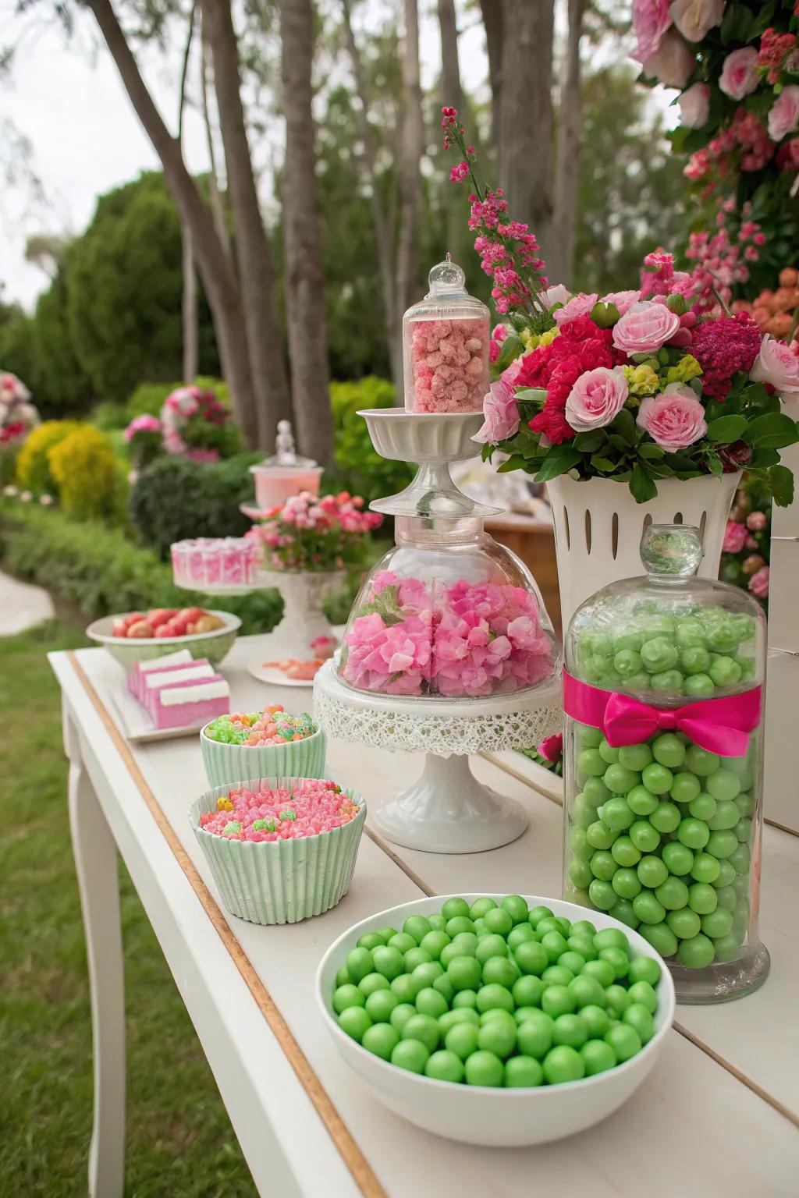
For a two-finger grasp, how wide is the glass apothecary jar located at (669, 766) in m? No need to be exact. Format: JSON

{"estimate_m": 0.14}

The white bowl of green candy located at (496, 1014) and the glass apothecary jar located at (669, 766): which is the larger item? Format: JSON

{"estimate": "glass apothecary jar"}

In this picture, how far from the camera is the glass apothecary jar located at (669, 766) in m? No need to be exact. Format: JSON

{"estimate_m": 1.05}

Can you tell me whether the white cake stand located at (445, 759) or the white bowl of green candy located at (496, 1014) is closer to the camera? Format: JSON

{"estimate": "white bowl of green candy"}

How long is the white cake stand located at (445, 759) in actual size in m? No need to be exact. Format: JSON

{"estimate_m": 0.22}

